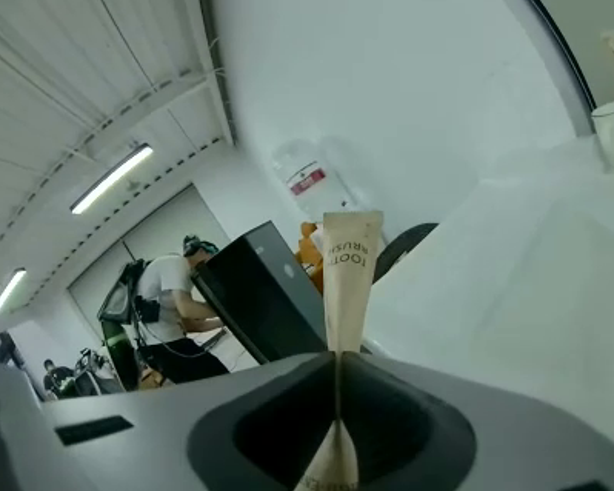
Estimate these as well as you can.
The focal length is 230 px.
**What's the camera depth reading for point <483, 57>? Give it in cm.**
30.6 cm

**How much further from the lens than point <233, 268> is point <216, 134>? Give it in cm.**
274.3 cm

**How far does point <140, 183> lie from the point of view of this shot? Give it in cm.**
367.9 cm

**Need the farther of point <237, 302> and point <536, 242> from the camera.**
Point <237, 302>

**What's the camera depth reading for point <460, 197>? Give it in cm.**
60.8 cm

